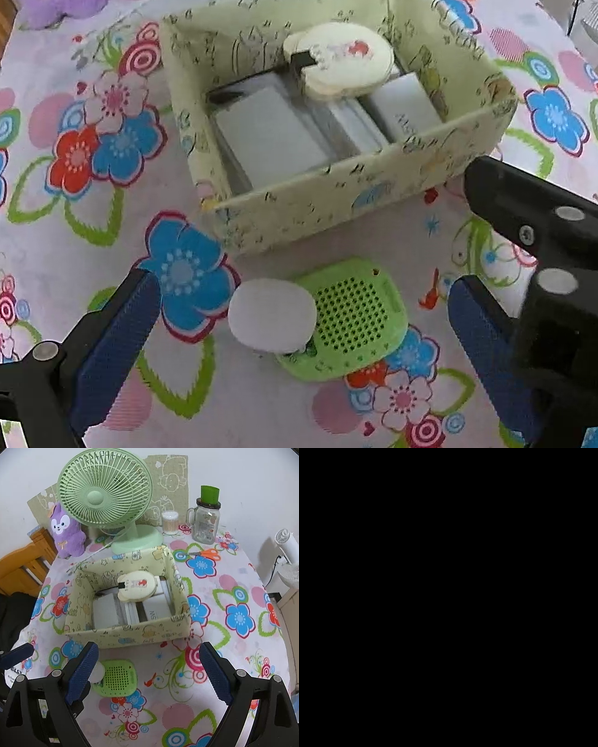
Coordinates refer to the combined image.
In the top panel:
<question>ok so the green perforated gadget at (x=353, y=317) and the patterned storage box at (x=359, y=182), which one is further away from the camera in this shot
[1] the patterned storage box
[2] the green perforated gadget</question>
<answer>[2] the green perforated gadget</answer>
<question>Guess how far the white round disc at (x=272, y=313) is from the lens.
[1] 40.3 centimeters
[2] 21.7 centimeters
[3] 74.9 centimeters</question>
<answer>[2] 21.7 centimeters</answer>
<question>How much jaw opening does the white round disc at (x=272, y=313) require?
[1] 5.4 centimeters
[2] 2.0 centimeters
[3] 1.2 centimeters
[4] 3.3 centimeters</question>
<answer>[1] 5.4 centimeters</answer>
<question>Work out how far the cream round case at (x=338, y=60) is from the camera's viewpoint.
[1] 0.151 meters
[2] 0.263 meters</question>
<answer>[2] 0.263 meters</answer>
